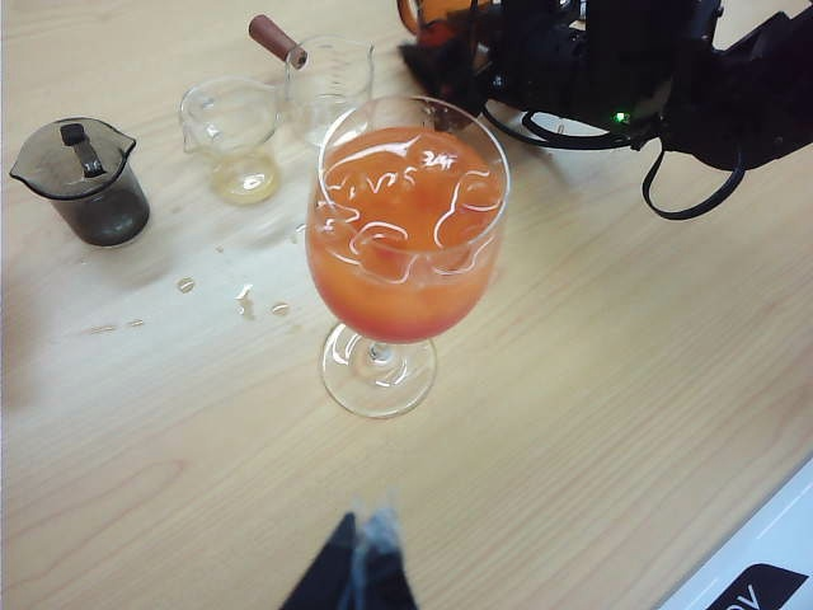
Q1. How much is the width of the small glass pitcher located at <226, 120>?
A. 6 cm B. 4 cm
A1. A.

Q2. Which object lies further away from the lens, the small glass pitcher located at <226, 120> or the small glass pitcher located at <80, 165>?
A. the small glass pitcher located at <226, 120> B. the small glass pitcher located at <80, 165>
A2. A.

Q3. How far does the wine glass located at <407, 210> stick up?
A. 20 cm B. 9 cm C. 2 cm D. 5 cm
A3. A.

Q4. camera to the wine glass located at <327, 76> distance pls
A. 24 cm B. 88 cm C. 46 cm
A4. C.

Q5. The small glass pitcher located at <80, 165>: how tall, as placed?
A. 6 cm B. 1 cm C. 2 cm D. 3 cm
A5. A.

